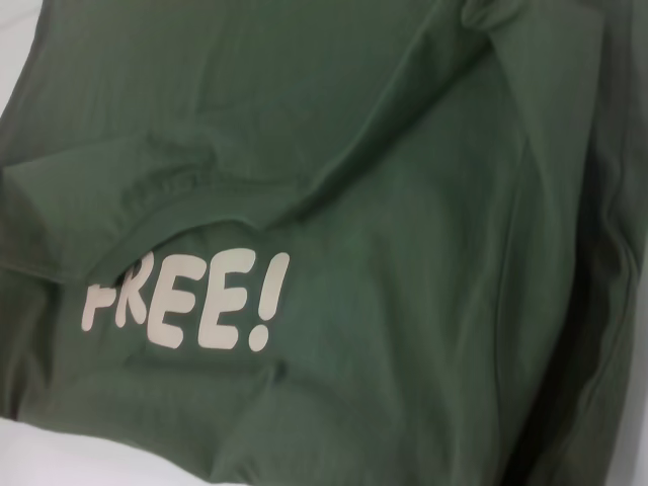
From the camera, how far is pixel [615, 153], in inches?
About 9.1 in from the camera.

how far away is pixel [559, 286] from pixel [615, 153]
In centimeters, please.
roughly 5.4 cm

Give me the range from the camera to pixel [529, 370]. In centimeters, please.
Depth: 23.0 cm.

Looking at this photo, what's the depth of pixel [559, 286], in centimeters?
Roughly 22.8 cm.

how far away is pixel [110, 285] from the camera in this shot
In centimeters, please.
That's 39.8 cm.

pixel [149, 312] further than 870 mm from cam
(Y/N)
N

